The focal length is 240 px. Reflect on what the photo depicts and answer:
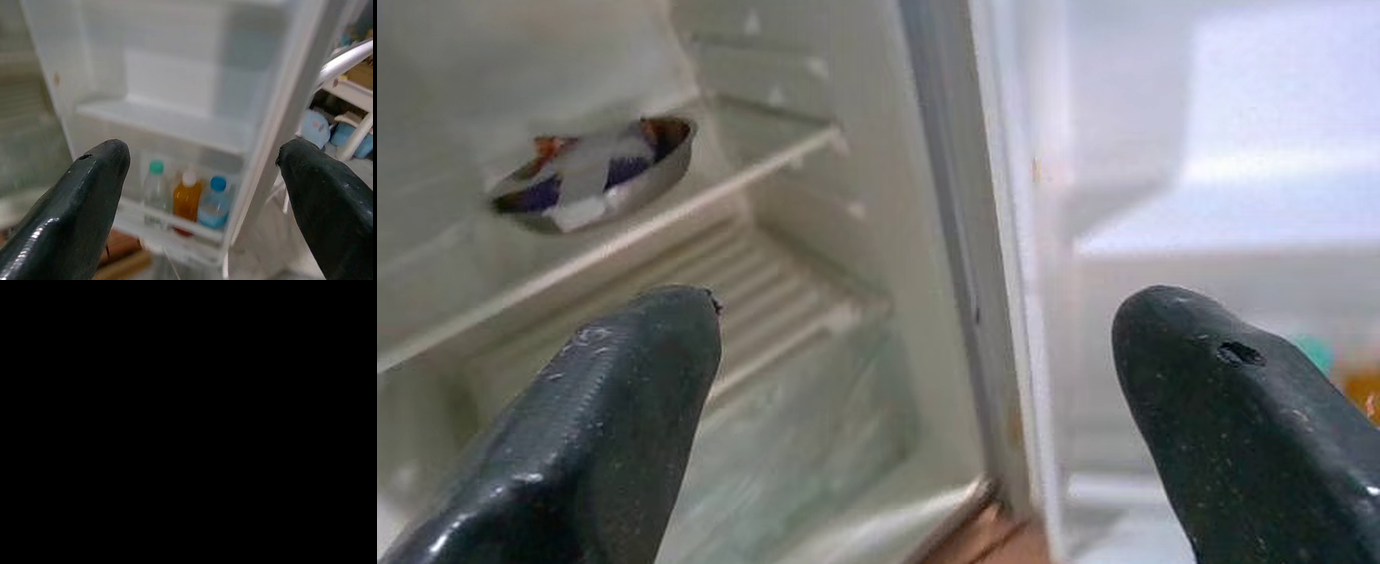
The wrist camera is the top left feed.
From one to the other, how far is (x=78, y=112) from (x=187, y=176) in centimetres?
24.1

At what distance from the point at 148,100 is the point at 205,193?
0.215 metres

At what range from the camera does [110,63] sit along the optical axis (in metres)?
0.413

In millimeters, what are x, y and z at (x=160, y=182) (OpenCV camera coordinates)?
(-58, 98, 515)

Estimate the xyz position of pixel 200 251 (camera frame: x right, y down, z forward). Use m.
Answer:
(0.032, 0.255, 0.529)

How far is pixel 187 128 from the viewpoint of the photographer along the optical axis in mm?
385

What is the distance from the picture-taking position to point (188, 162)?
49.8cm

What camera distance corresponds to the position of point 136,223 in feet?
1.868

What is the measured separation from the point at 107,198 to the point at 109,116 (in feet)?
1.138

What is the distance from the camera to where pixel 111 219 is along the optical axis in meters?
0.085

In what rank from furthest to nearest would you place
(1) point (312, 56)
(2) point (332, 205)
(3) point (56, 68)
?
(3) point (56, 68) → (1) point (312, 56) → (2) point (332, 205)

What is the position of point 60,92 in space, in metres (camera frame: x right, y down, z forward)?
(-0.216, -0.076, 0.406)

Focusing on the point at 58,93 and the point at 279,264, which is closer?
the point at 58,93

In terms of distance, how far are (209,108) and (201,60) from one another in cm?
8.0

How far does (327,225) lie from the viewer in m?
0.069

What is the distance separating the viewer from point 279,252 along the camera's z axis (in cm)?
87.6

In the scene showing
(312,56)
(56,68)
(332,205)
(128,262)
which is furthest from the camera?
(128,262)

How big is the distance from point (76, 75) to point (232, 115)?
28.6 cm

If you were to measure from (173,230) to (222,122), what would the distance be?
0.960 ft

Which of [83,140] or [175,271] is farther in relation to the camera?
[175,271]

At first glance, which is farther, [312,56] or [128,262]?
[128,262]

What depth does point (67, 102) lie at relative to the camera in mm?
422

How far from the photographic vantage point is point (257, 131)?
306mm
